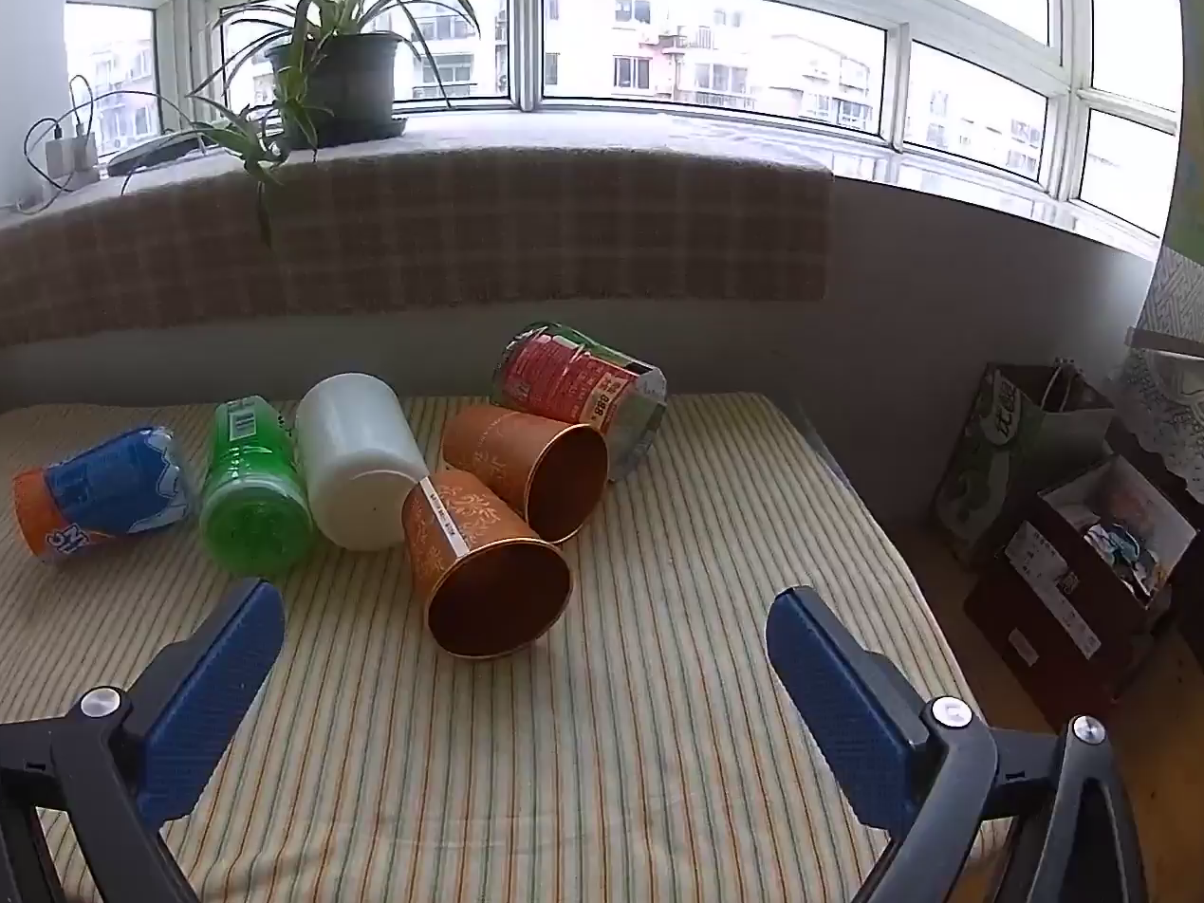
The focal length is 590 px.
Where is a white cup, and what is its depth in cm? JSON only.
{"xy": [361, 456], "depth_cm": 30.0}
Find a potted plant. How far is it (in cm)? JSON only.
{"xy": [334, 66], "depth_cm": 48.9}
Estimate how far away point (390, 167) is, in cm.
43.0
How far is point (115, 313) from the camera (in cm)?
47.2
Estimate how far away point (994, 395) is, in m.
0.539
